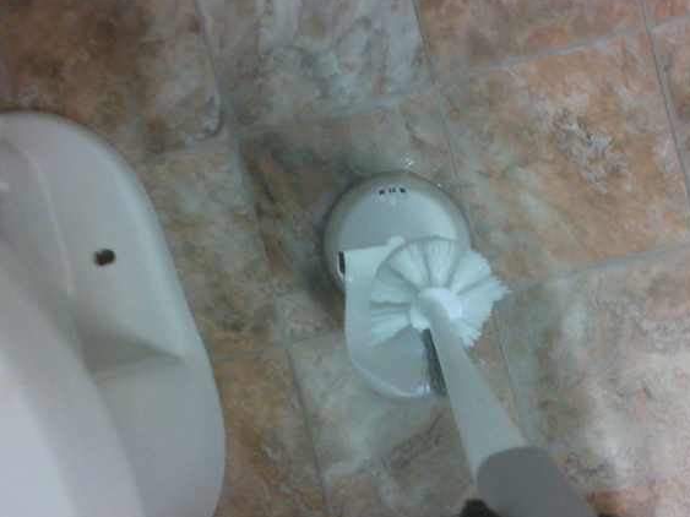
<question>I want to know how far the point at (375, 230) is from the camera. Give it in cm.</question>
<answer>~51.8cm.</answer>
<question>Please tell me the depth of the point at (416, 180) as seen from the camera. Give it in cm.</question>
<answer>~67.9cm.</answer>
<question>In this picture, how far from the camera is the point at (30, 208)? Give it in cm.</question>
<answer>~68.7cm.</answer>
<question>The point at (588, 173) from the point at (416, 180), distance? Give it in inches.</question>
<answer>~6.3in.</answer>
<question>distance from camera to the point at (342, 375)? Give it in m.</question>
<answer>~0.711m.</answer>
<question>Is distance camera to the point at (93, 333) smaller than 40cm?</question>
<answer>No.</answer>
